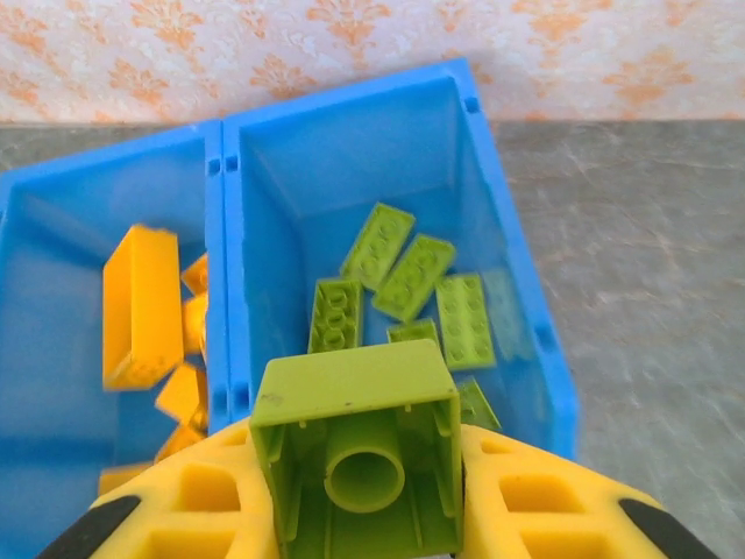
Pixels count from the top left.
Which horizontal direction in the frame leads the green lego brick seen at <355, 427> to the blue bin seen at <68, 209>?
left
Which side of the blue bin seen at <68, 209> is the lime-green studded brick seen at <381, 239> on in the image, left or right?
right
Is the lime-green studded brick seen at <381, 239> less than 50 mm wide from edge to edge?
yes
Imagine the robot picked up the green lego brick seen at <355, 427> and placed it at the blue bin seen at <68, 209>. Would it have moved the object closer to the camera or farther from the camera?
farther
